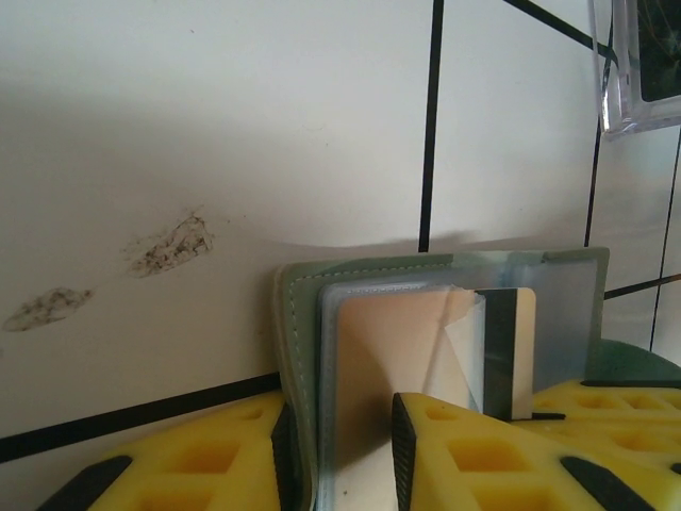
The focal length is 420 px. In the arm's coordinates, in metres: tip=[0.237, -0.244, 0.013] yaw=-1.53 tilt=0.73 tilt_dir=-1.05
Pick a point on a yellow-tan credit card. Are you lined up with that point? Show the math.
Yellow-tan credit card: pixel (410, 352)
Where the gripper would land if lowered vertically: (344, 411)
Error right in the picture ≈ 0.015 m
Error up in the picture ≈ 0.011 m
Picture right, in the arm's axes = (cos(yaw), sin(yaw)) = (cos(-1.53), sin(-1.53)) = (0.041, -0.999)
Picture up, in the arm's axes = (-sin(yaw), cos(yaw)) = (0.999, 0.041)
Move = error right * picture right + error up * picture up = 0.015 * (0.041, -0.999) + 0.011 * (0.999, 0.041) = (0.012, -0.015) m
New position = tip + move = (0.237, -0.244) + (0.012, -0.015) = (0.249, -0.259) m
Distance to move = sqrt(0.012^2 + (-0.015)^2) = 0.019 m
Lined up (within 0.02 m)? 0.019 < 0.02, so yes
